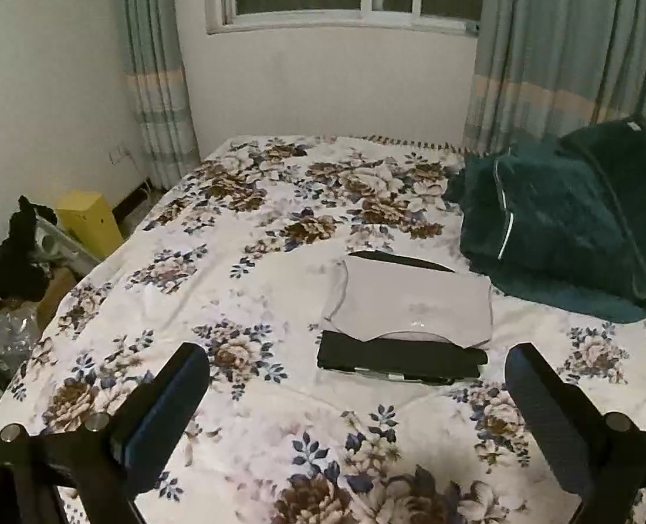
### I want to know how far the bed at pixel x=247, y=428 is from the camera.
The depth is 23in.

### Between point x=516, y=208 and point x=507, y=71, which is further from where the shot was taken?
Point x=507, y=71, it's more distant.

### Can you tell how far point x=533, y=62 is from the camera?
About 43in from the camera.

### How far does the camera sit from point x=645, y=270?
It's roughly 24in from the lens.

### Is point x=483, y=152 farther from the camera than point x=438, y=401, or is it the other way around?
That's point x=483, y=152.

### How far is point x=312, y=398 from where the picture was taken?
I'd say 25in.

